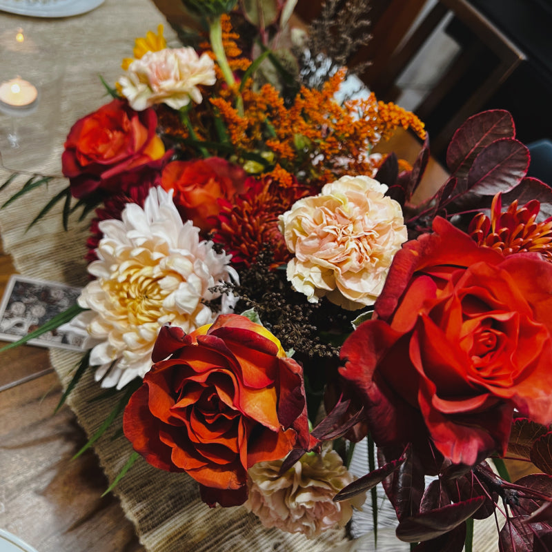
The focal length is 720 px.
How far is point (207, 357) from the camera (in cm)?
32.2
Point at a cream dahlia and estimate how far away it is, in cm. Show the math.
Pixel: (148, 286)
Edges: (102, 385), (181, 219)
Apparent size = sqrt((181 - 102)**2 + (385 - 219)**2) = 184 px
True size ~ 9.8 cm
Distance from the camera = focal length * true size / apparent size = 720 * 9.8 / 184 = 38.3 cm
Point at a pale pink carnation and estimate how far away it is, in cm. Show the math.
Pixel: (343, 241)
Edges: (314, 301), (372, 179)
Apparent size = sqrt((372 - 314)**2 + (301 - 179)**2) = 135 px
True size ~ 6.9 cm
Distance from the camera = focal length * true size / apparent size = 720 * 6.9 / 135 = 36.8 cm
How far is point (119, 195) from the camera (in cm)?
44.8
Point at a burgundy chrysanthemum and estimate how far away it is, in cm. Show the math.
Pixel: (256, 221)
Edges: (232, 261), (296, 183)
Apparent size = sqrt((296 - 232)**2 + (261 - 183)**2) = 101 px
True size ~ 5.7 cm
Distance from the camera = focal length * true size / apparent size = 720 * 5.7 / 101 = 40.6 cm
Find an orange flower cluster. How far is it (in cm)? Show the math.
Pixel: (312, 129)
Edges: (227, 127), (424, 135)
Apparent size = sqrt((424 - 227)**2 + (135 - 127)**2) = 197 px
True size ~ 12.4 cm
Distance from the camera = focal length * true size / apparent size = 720 * 12.4 / 197 = 45.3 cm
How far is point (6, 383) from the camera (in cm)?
43.7
